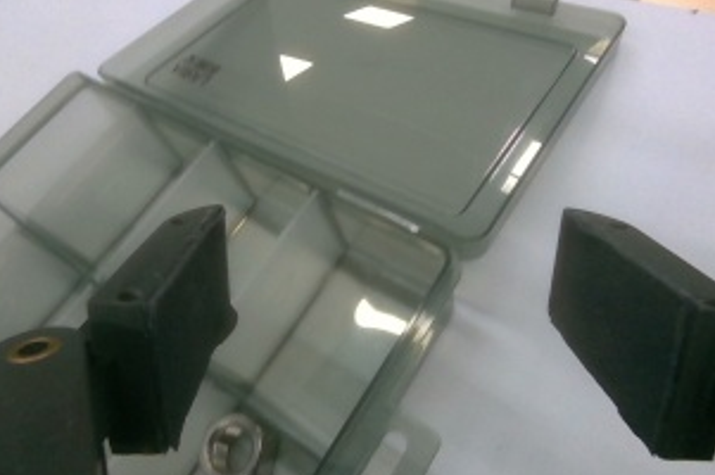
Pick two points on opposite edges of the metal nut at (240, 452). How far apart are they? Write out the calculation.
Physical size ≈ 2.2 cm
Opposite edges: (202, 446), (272, 458)
Size in the image = √((272 - 202)² + (458 - 446)²) = 71 px
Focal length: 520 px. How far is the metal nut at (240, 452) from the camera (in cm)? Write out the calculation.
Depth = focal length · physical size / size in the image = 520 · 2.2 / 71 = 16.1 cm
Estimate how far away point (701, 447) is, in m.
0.069
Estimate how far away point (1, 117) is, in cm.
30.0
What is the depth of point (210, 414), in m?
0.169
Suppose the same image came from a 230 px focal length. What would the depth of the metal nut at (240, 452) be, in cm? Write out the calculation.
Depth = focal length · physical size / size in the image = 230 · 2.2 / 71 = 7.1 cm
